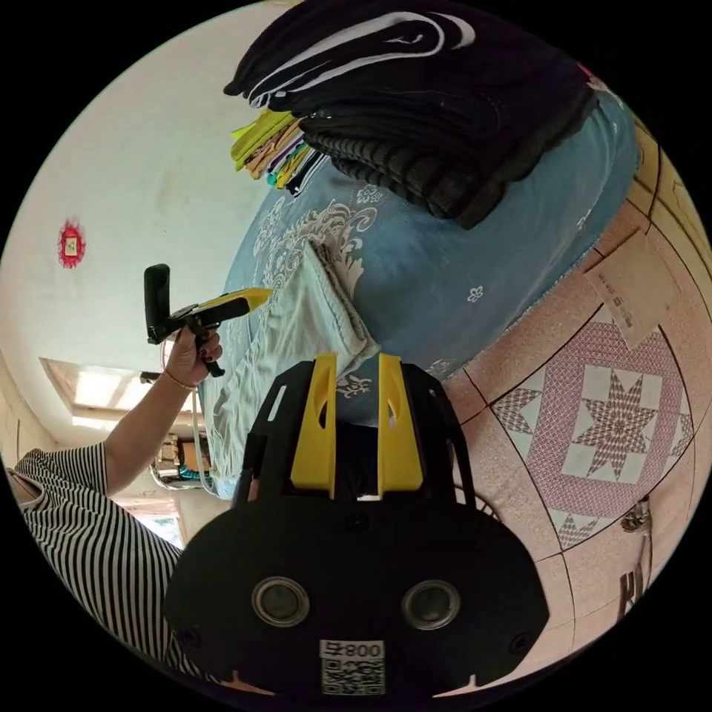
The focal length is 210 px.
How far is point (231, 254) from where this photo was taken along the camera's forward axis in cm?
92.0

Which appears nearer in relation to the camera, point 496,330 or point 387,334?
point 387,334

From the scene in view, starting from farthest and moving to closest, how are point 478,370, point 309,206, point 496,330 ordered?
1. point 478,370
2. point 309,206
3. point 496,330

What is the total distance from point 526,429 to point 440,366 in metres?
0.454

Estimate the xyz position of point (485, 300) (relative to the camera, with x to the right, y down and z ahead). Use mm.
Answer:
(160, -78, 229)

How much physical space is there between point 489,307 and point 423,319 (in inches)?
4.10

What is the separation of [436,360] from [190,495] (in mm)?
3677

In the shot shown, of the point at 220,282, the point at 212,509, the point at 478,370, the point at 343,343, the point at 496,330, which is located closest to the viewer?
the point at 343,343

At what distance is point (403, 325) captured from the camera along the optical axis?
0.797 ft

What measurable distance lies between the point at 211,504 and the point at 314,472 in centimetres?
369.5

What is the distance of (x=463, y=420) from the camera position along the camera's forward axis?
0.660 metres

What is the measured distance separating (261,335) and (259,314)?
0.264 feet

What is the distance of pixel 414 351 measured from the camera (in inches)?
10.99

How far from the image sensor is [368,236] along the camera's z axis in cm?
24.3

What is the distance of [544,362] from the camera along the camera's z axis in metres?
0.490

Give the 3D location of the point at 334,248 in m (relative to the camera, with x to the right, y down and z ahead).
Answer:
(-0.038, -0.178, 0.297)

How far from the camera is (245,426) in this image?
1.674 feet

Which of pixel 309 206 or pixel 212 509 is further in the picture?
pixel 212 509

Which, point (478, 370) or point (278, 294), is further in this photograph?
point (478, 370)

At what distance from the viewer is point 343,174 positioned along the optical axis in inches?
12.38

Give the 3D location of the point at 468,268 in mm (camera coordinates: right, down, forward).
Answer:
(117, -99, 192)

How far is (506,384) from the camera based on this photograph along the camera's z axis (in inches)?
22.55

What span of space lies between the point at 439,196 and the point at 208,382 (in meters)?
1.564
